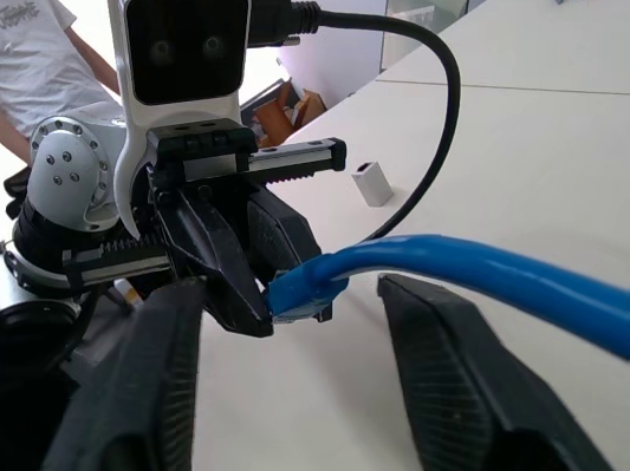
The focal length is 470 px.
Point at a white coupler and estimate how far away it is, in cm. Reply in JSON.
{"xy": [371, 182], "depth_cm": 39.4}
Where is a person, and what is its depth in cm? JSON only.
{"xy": [2, 48], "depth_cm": 103.6}
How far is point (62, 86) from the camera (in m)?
1.082
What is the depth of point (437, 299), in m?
0.079
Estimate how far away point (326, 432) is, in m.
0.245
